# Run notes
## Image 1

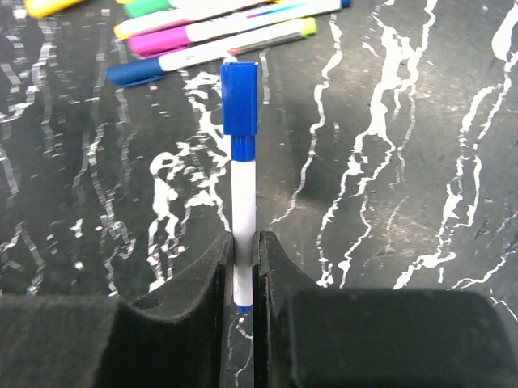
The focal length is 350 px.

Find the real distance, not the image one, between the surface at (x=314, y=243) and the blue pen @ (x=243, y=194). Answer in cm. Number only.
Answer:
12.6
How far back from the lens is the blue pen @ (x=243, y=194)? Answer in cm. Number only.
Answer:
13.4
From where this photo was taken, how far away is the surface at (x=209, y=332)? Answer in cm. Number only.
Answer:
6.8
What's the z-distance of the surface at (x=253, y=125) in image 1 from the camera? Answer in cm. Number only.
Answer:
12.1
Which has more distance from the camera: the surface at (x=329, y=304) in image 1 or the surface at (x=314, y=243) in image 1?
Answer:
surface at (x=314, y=243) in image 1
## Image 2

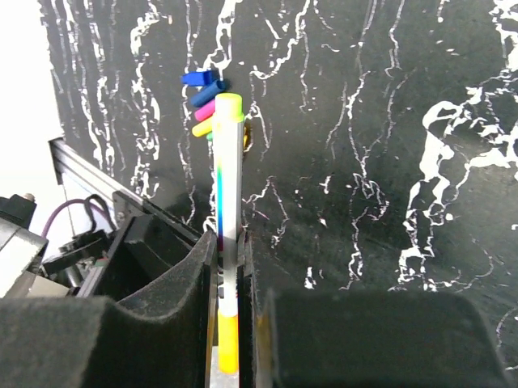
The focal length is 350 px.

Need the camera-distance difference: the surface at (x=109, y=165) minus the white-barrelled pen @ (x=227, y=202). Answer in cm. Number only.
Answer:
41.4
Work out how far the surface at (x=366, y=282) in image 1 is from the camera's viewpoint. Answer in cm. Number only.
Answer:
24.4
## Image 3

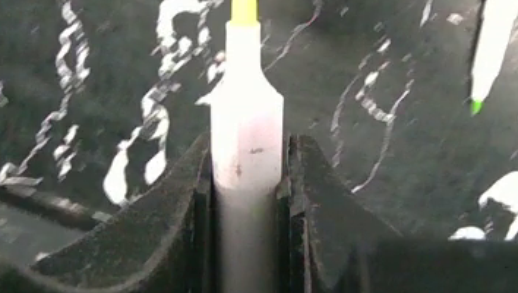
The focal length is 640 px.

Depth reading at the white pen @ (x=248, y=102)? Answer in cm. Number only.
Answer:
11.0
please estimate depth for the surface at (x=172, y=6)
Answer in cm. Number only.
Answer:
22.5
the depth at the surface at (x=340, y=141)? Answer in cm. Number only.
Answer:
24.1
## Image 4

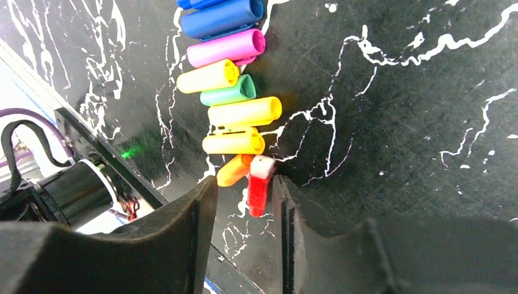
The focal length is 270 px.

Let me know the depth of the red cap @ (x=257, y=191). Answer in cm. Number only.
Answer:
14.9
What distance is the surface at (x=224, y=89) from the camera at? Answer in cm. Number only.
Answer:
13.2
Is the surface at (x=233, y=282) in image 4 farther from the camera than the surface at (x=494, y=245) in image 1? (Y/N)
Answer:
Y.
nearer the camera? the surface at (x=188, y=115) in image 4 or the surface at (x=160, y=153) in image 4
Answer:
surface at (x=188, y=115) in image 4
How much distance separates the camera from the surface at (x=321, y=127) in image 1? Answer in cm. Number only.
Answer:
22.5
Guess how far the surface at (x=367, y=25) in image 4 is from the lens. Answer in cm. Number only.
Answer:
9.4
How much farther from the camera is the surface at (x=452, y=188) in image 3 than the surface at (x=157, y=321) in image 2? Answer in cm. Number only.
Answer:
19.8
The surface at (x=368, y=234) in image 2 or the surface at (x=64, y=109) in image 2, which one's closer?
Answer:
surface at (x=368, y=234) in image 2
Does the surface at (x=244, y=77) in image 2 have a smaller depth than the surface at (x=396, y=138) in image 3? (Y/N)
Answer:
N.
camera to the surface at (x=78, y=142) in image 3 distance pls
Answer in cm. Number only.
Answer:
26.5
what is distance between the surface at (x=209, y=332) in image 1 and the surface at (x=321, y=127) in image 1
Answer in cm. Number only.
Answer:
17.9
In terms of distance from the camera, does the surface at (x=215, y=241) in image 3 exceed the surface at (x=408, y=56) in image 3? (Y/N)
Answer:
N.
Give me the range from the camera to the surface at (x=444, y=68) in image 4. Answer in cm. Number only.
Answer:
8.6
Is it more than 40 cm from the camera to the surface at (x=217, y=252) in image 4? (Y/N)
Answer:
N.
